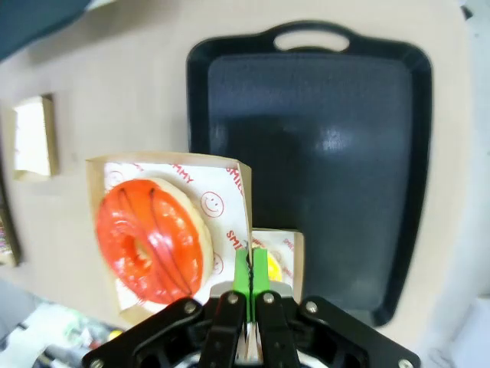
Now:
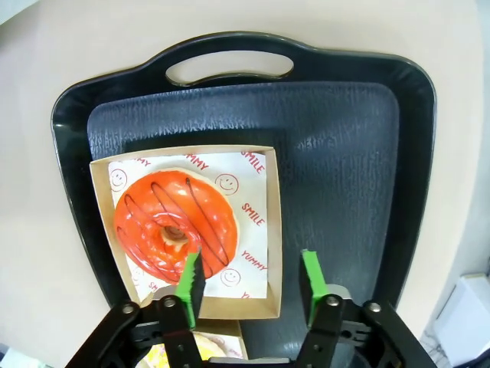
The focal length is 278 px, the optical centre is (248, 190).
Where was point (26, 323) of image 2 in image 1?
[78, 262]
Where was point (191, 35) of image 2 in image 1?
[288, 22]
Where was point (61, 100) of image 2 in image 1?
[195, 49]
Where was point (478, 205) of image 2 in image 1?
out of view
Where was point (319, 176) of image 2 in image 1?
[364, 117]
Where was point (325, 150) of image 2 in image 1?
[367, 100]
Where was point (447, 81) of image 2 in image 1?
[445, 64]
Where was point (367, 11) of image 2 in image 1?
[392, 18]
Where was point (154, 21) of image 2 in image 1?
[264, 11]
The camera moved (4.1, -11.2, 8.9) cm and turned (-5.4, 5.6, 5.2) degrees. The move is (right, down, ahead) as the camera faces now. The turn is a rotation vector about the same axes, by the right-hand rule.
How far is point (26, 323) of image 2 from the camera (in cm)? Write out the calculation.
Match in image 1: (78, 262)
Lens distortion: too large to triangulate
Depth ≈ 33.7 cm
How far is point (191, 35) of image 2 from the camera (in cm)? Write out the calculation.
Match in image 1: (288, 22)
Lens distortion: too large to triangulate
Depth ≈ 17.0 cm
